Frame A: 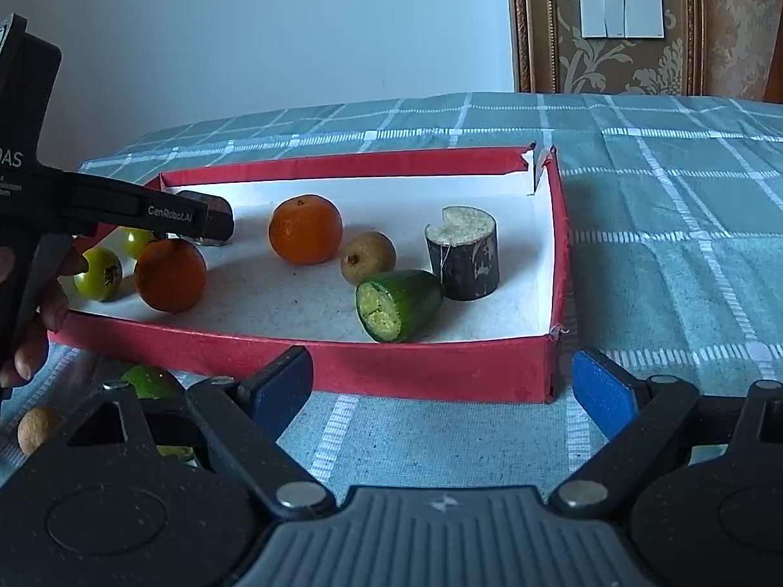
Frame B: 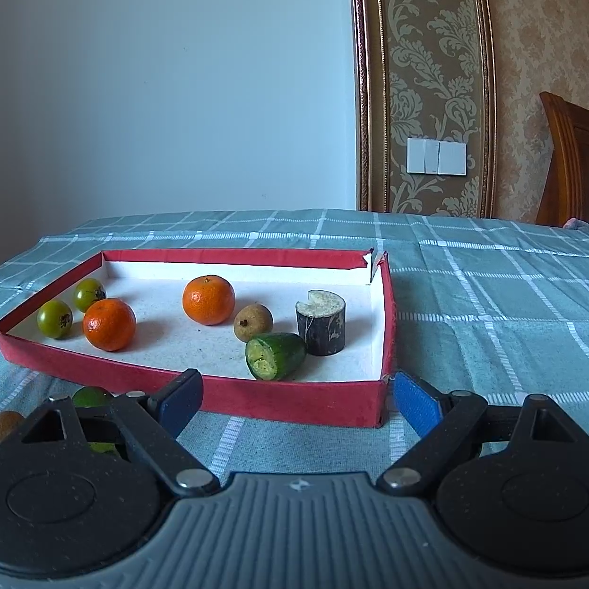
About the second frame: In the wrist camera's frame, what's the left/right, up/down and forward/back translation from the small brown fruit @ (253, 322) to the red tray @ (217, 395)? 0.01 m left, 0.03 m down and 0.07 m back
